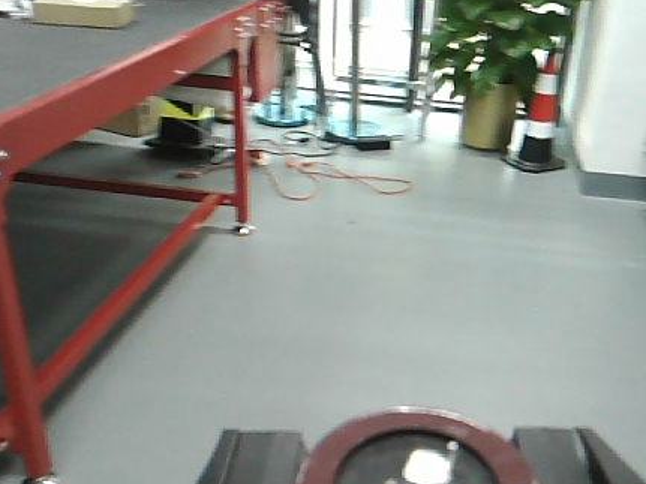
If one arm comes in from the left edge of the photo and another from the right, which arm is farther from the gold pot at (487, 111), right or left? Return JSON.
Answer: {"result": "left"}
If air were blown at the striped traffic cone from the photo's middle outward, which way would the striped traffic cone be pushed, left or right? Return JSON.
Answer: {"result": "right"}
